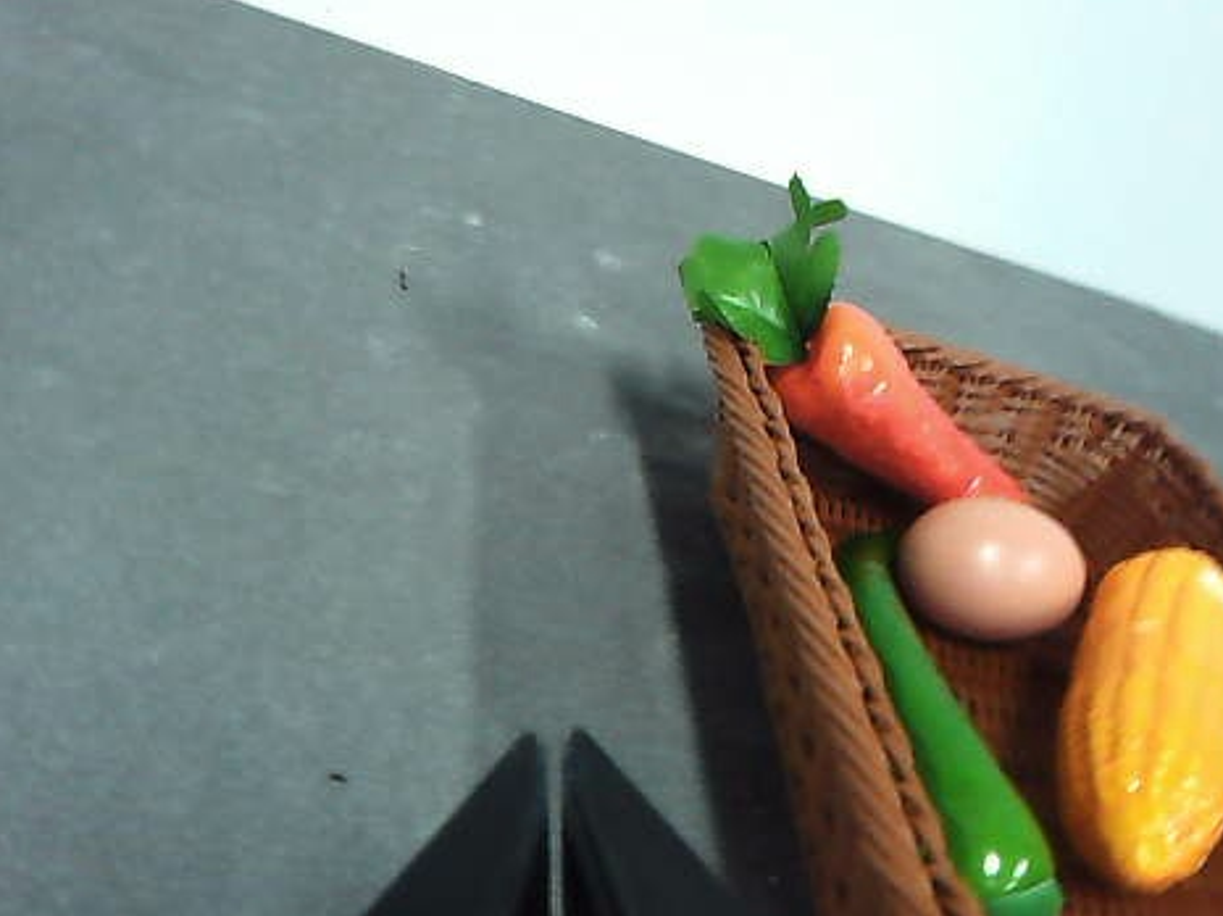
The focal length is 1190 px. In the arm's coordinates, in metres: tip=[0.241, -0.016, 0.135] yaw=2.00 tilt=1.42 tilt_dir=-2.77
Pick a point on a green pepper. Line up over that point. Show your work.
Green pepper: at (995, 843)
Going straight down, the gripper lands: below the image
Error right in the image ≈ 0.128 m
Error up in the image ≈ 0.094 m
Image right, in the arm's axes = (cos(yaw), sin(yaw)) = (cos(2.00), sin(2.00)) = (-0.416, 0.909)
Image up, in the arm's axes = (-sin(yaw), cos(yaw)) = (-0.909, -0.416)
Move = error right * image right + error up * image up = 0.128 * (-0.416, 0.909) + 0.094 * (-0.909, -0.416) = (-0.139, 0.077) m
Target = tip + move = (0.241, -0.016) + (-0.139, 0.077) = (0.102, 0.061) m
Length of the move = sqrt((-0.139)^2 + 0.077^2) = 0.159 m
Lined up already (within 0.02 m)? 0.159 >= 0.02, so no
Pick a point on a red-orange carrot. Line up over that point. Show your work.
Red-orange carrot: at (856, 396)
Going straight down, the gripper lands: below the image
Error right in the image ≈ 0.116 m
Error up in the image ≈ 0.249 m
Image right, in the arm's axes = (cos(yaw), sin(yaw)) = (cos(2.00), sin(2.00)) = (-0.416, 0.909)
Image up, in the arm's axes = (-sin(yaw), cos(yaw)) = (-0.909, -0.416)
Move = error right * image right + error up * image up = 0.116 * (-0.416, 0.909) + 0.249 * (-0.909, -0.416) = (-0.275, 0.002) m
Target = tip + move = (0.241, -0.016) + (-0.275, 0.002) = (-0.034, -0.014) m
Length of the move = sqrt((-0.275)^2 + 0.002^2) = 0.275 m
Lined up already (within 0.02 m)? 0.275 >= 0.02, so no
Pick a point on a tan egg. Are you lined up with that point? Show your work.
Tan egg: at (990, 567)
Going straight down, the gripper lands: below the image
Error right in the image ≈ 0.160 m
Error up in the image ≈ 0.204 m
Image right, in the arm's axes = (cos(yaw), sin(yaw)) = (cos(2.00), sin(2.00)) = (-0.416, 0.909)
Image up, in the arm's axes = (-sin(yaw), cos(yaw)) = (-0.909, -0.416)
Move = error right * image right + error up * image up = 0.160 * (-0.416, 0.909) + 0.204 * (-0.909, -0.416) = (-0.252, 0.061) m
Target = tip + move = (0.241, -0.016) + (-0.252, 0.061) = (-0.011, 0.045) m
Length of the move = sqrt((-0.252)^2 + 0.061^2) = 0.259 m
Lined up (within 0.02 m)? 0.259 >= 0.02, so no
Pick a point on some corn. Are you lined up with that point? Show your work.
Corn: at (1158, 706)
Going straight down, the gripper lands: below the image
Error right in the image ≈ 0.182 m
Error up in the image ≈ 0.142 m
Image right, in the arm's axes = (cos(yaw), sin(yaw)) = (cos(2.00), sin(2.00)) = (-0.416, 0.909)
Image up, in the arm's axes = (-sin(yaw), cos(yaw)) = (-0.909, -0.416)
Move = error right * image right + error up * image up = 0.182 * (-0.416, 0.909) + 0.142 * (-0.909, -0.416) = (-0.205, 0.106) m
Target = tip + move = (0.241, -0.016) + (-0.205, 0.106) = (0.036, 0.090) m
Length of the move = sqrt((-0.205)^2 + 0.106^2) = 0.231 m
Lined up (within 0.02 m)? 0.231 >= 0.02, so no
